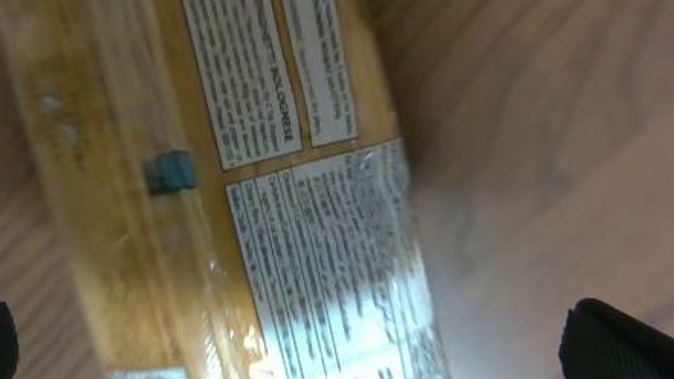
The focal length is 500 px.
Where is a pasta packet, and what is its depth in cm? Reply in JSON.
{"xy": [254, 121], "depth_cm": 10.4}
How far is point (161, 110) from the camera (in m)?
0.102
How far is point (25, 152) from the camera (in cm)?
13.4
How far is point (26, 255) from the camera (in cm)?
13.7
